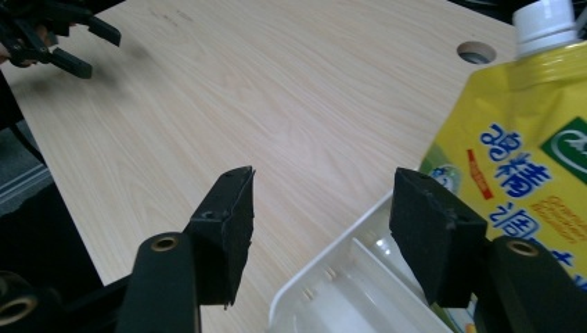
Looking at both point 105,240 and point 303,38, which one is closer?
point 105,240

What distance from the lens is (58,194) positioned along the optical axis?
0.454 meters

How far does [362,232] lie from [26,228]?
480 mm

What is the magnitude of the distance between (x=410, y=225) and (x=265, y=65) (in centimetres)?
38.9

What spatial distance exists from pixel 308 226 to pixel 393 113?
0.176m

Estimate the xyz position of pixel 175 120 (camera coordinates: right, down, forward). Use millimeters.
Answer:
(-154, -60, 393)

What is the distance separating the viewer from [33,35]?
350 mm

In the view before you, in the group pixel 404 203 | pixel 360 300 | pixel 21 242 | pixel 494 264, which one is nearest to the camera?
pixel 494 264

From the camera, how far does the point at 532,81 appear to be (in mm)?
136

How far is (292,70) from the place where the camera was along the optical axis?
0.422m

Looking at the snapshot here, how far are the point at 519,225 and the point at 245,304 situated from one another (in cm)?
21.2

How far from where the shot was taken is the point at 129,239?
1.010ft

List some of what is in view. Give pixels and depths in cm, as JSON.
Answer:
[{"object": "pouch", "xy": [519, 160], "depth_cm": 14.8}]

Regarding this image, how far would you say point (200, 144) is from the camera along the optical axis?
0.366m

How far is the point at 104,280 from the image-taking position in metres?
0.287

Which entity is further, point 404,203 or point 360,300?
point 360,300

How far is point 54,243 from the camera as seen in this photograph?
417 millimetres

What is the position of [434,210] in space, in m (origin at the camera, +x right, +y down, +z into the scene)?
(0.035, 0.011, 0.076)
